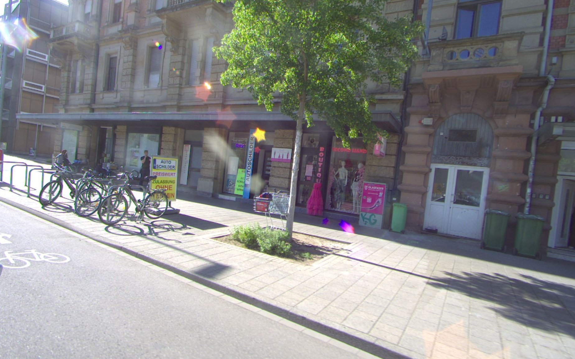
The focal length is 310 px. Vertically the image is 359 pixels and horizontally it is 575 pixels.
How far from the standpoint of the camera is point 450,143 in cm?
948

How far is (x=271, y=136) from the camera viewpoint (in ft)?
43.5

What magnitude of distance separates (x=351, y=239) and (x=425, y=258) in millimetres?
1836

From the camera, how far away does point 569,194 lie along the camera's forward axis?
9006 mm

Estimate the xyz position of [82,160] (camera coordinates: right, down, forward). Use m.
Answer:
(-13.16, -1.17, 19.84)

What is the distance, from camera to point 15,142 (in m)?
41.7

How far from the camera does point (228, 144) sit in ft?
47.3

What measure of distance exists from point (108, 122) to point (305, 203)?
11579 mm

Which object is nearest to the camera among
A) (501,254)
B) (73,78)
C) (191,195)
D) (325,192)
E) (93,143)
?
(501,254)

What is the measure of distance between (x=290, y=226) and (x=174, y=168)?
4.39 metres

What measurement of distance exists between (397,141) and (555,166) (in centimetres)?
418

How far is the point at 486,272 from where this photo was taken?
230 inches

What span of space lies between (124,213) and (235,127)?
676 centimetres

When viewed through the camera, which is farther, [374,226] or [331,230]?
[374,226]

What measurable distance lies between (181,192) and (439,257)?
12.0m

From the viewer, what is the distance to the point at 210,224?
7977 millimetres

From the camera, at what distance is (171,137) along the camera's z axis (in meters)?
15.7

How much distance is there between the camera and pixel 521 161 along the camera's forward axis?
27.5 feet

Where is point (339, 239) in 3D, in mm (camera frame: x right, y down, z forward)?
(1300, 1449, 7625)

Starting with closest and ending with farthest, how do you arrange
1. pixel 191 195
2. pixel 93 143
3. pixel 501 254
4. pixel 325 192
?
pixel 501 254, pixel 325 192, pixel 191 195, pixel 93 143

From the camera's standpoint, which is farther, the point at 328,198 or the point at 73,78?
the point at 73,78

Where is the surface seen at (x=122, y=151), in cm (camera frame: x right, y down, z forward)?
(-946, -154, 1775)

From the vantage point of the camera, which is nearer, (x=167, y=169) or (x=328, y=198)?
(x=167, y=169)
